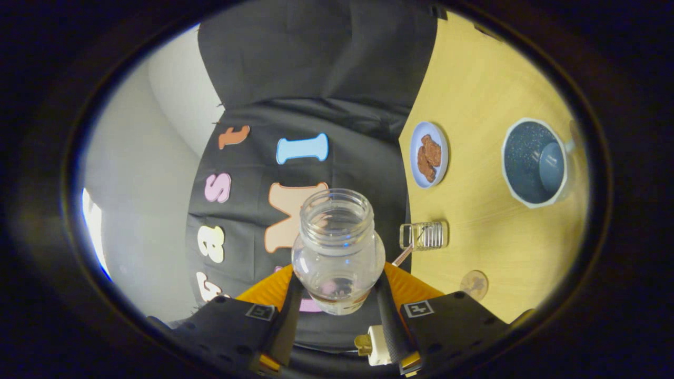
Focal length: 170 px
How much distance separates the camera from the pale blue plate at [441, 138]?
337 mm
Say the depth of point [439, 240].
334 mm
What's the camera's distance to point [272, 87]?
908 mm
So is point [432, 256] further from the camera than 700 mm, would you say?
no
Let me know the depth of point [293, 109].
985 mm
Measure the pale blue plate at [441, 138] to point [243, 286], straight line.
1052 mm
